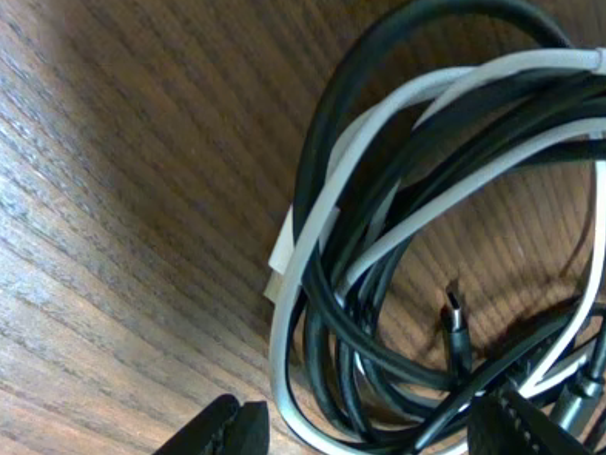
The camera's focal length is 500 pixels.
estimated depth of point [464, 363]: 136 millimeters
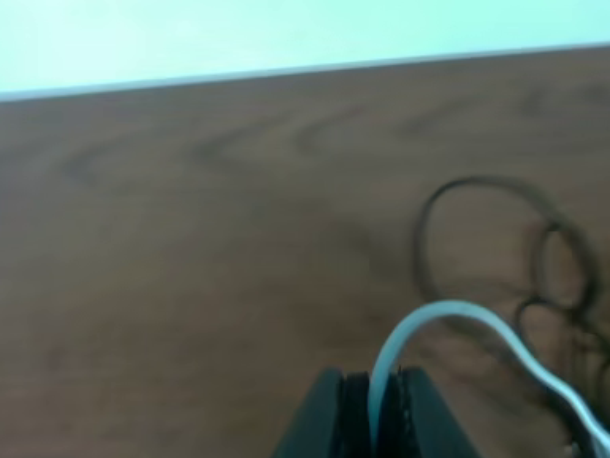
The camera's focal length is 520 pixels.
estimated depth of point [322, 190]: 456 millimeters
